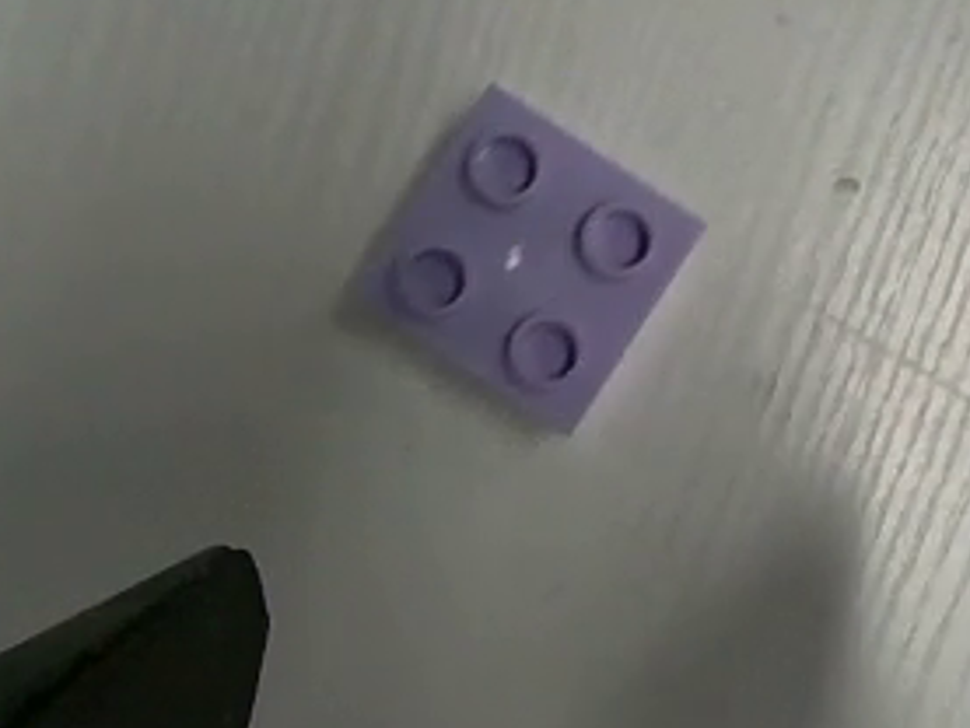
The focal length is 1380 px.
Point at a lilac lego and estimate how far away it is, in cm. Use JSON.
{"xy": [527, 257], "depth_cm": 16.7}
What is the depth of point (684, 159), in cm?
18.6
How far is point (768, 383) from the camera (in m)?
0.19
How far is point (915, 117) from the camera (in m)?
0.19
